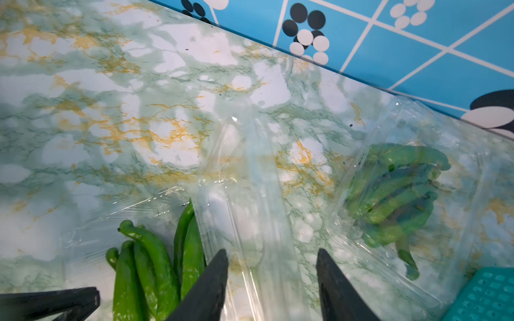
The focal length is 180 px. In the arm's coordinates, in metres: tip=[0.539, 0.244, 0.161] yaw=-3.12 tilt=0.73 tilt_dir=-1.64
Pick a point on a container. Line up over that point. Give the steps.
Container: pixel (413, 194)
Going straight down, the gripper lands at: (257, 230)
Offset right in the image ≈ 0.187 m
Offset up in the image ≈ 0.042 m
Image right, in the arm's axes = (cos(yaw), sin(yaw)) = (cos(-3.12), sin(-3.12)) = (-1.000, -0.022)
Image up, in the arm's axes = (-sin(yaw), cos(yaw)) = (0.022, -1.000)
Move = offset right × image right + offset up × image up = 0.187 × (-1.000, -0.022) + 0.042 × (0.022, -1.000) = (-0.186, -0.046) m
New position = tip + move = (0.539, 0.244) + (-0.186, -0.046) = (0.353, 0.198) m
Distance to move = √((-0.186)² + (-0.046)²) = 0.192 m
Lined up before the move (within 0.02 m)? 0.192 ≥ 0.02, so no
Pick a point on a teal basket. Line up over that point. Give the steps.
Teal basket: pixel (470, 305)
Going straight down, the gripper lands at: (257, 230)
Offset right in the image ≈ 0.229 m
Offset up in the image ≈ -0.069 m
Image right, in the arm's axes = (cos(yaw), sin(yaw)) = (cos(-3.12), sin(-3.12)) = (-1.000, -0.022)
Image up, in the arm's axes = (-sin(yaw), cos(yaw)) = (0.022, -1.000)
Move = offset right × image right + offset up × image up = 0.229 × (-1.000, -0.022) + (-0.069) × (0.022, -1.000) = (-0.231, 0.064) m
New position = tip + move = (0.539, 0.244) + (-0.231, 0.064) = (0.308, 0.308) m
Distance to move = √((-0.231)² + 0.064²) = 0.240 m
Lined up before the move (within 0.02 m)? 0.240 ≥ 0.02, so no
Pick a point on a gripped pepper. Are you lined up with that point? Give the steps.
Gripped pepper: pixel (129, 309)
Going straight down, the gripper lands at: (257, 230)
Offset right in the image ≈ -0.123 m
Offset up in the image ≈ -0.062 m
Image right, in the arm's axes = (cos(yaw), sin(yaw)) = (cos(-3.12), sin(-3.12)) = (-1.000, -0.022)
Image up, in the arm's axes = (-sin(yaw), cos(yaw)) = (0.022, -1.000)
Move = offset right × image right + offset up × image up = -0.123 × (-1.000, -0.022) + (-0.062) × (0.022, -1.000) = (0.122, 0.065) m
New position = tip + move = (0.539, 0.244) + (0.122, 0.065) = (0.661, 0.309) m
Distance to move = √(0.122² + 0.065²) = 0.138 m
Lined up (within 0.02 m)? 0.138 ≥ 0.02, so no
